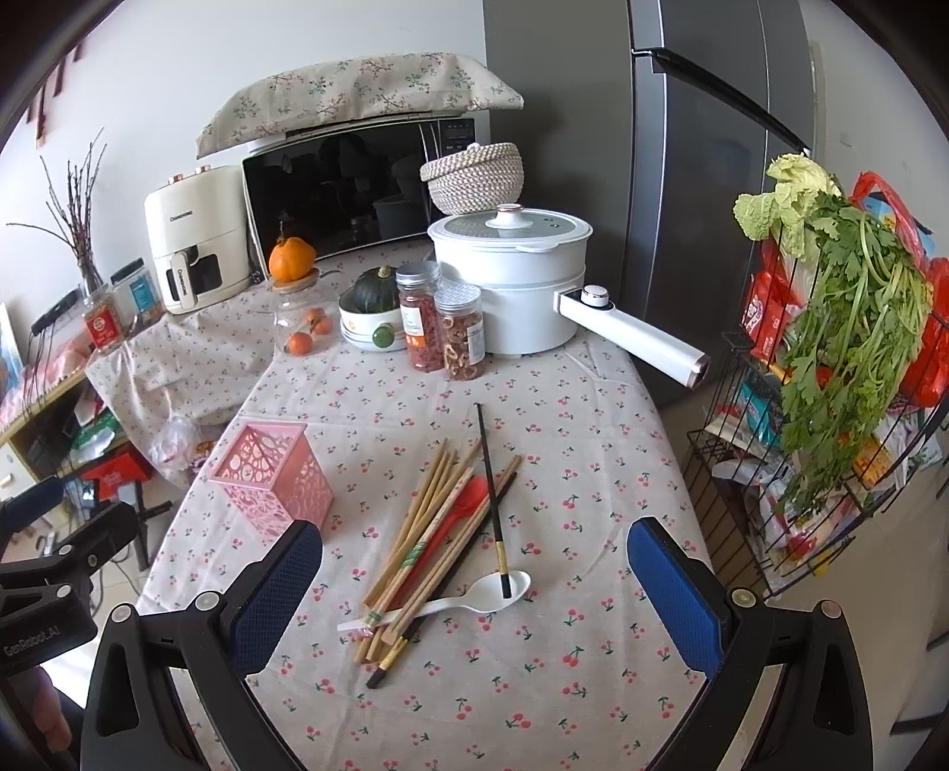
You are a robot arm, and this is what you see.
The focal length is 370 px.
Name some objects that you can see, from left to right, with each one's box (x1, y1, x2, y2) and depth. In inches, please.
pink utensil holder: [211, 422, 333, 539]; 13.2 in
black microwave oven: [243, 114, 476, 273]; 21.1 in
orange pumpkin: [268, 237, 316, 282]; 18.7 in
clear plastic jar: [270, 268, 340, 356]; 21.8 in
white plastic spoon: [337, 571, 531, 632]; 10.8 in
wooden chopstick: [363, 440, 480, 608]; 11.7 in
wooden chopstick: [366, 471, 517, 689]; 8.8 in
wooden chopstick: [367, 467, 473, 626]; 9.9 in
wooden chopstick: [382, 455, 521, 645]; 9.7 in
clear plastic jar: [396, 261, 444, 372]; 16.7 in
woven basket: [419, 143, 524, 215]; 18.2 in
white electric pot: [428, 204, 708, 387]; 16.3 in
clear plastic jar: [434, 281, 485, 381]; 16.4 in

